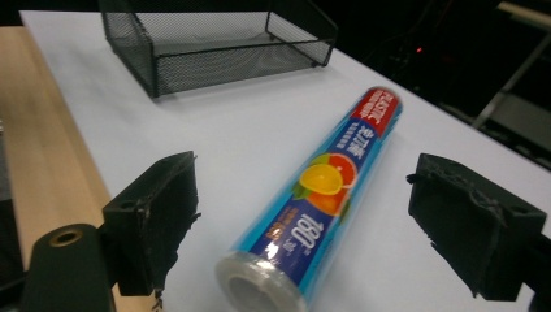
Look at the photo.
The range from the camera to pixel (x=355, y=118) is 28.6 cm.
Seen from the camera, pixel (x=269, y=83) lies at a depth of 42.5 cm.
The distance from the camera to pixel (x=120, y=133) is 28.0 cm.
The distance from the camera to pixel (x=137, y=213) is 6.2 cm.
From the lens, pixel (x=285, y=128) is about 34.7 cm away.
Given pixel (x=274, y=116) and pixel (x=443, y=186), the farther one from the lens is pixel (x=274, y=116).
